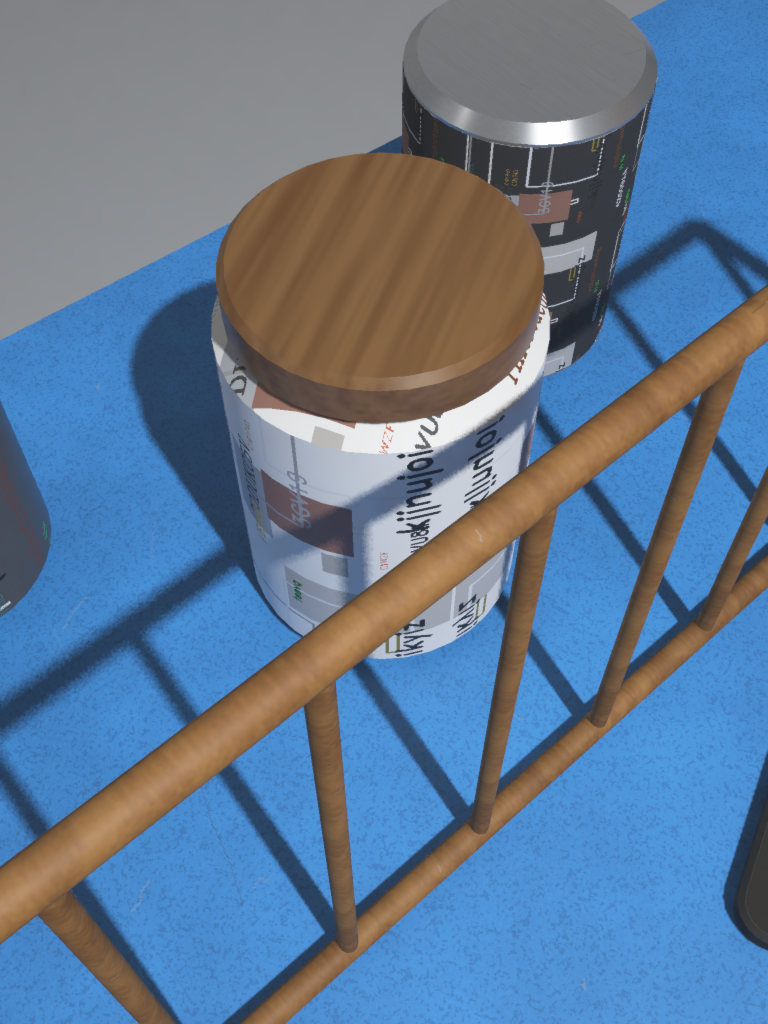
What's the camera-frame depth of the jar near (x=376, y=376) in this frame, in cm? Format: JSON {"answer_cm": 25.0}
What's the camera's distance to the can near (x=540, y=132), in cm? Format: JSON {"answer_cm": 32.4}
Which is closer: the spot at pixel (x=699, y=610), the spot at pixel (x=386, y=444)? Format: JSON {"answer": "spot at pixel (x=386, y=444)"}
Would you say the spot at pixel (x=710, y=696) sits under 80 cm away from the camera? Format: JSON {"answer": true}
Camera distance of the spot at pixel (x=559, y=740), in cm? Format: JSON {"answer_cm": 33.4}
